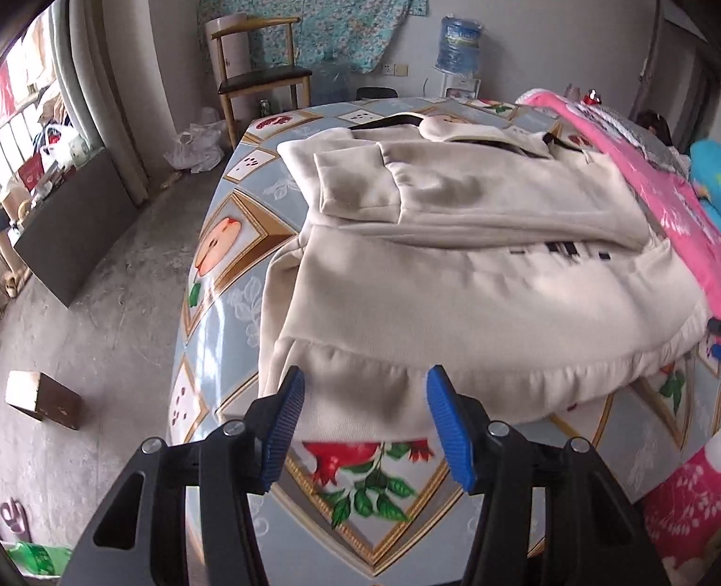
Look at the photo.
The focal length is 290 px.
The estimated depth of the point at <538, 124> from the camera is 43 centimetres.
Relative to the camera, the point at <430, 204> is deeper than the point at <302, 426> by 9 centimetres.
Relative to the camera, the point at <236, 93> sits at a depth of 89 centimetres.
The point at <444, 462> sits 13 centimetres from the camera.
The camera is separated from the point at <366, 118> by 40 centimetres.
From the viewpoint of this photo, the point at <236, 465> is 6 centimetres away.
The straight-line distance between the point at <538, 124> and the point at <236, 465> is 66 centimetres.
